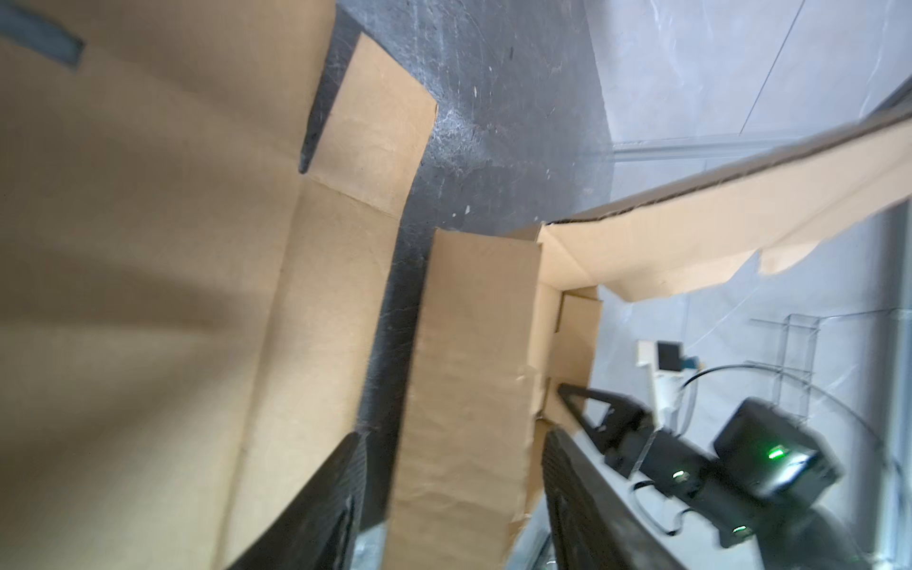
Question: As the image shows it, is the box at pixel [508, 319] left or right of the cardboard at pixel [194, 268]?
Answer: right

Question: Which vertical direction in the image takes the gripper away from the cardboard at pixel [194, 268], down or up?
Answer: down

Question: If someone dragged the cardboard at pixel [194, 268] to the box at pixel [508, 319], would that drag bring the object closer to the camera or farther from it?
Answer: farther

